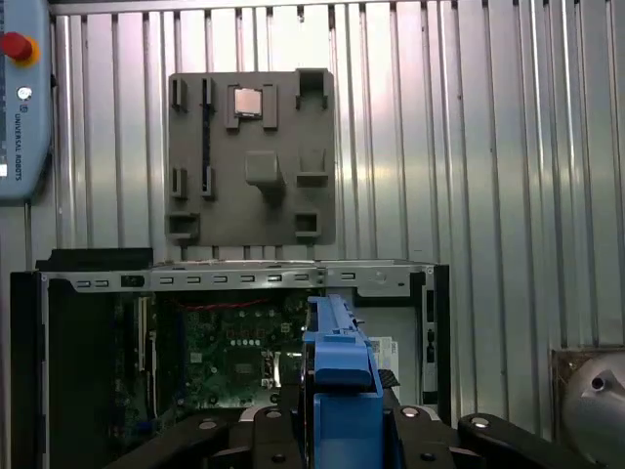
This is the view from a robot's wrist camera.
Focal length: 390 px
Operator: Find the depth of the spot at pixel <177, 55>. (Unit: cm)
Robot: 49.7 centimetres.
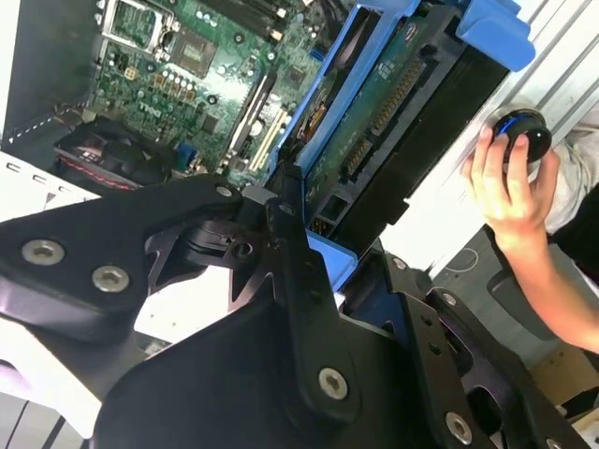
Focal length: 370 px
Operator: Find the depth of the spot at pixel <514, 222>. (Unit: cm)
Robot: 46.4 centimetres.
